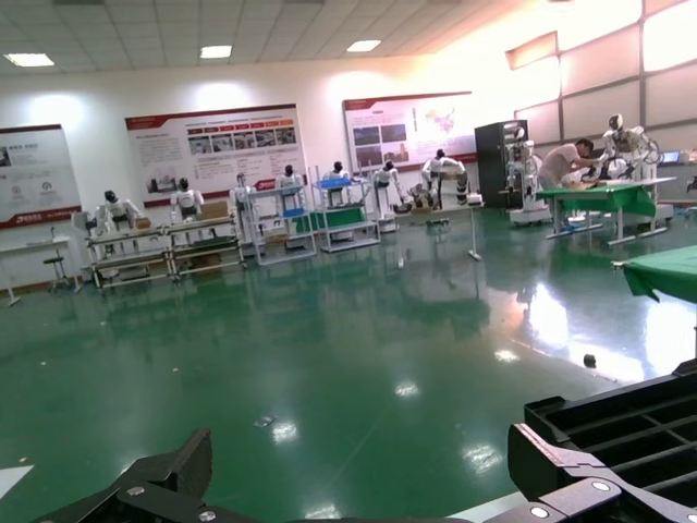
- What's the camera's distance to the container at [633, 420]?
(A) 0.6 m
(B) 0.3 m
(C) 1.1 m
(D) 0.2 m
- A
- What's the camera's distance to the point at [56, 365]?
(A) 1.8 m
(B) 3.4 m
- B
- What's the camera's distance to the point at [475, 448]?
(A) 3.7 m
(B) 7.8 m
(C) 1.8 m
- C
- What's the camera's distance to the point at [112, 302]?
(A) 5.1 m
(B) 10.7 m
- A
- What's the camera's distance to the point at [242, 193]?
(A) 12.1 m
(B) 6.3 m
- B
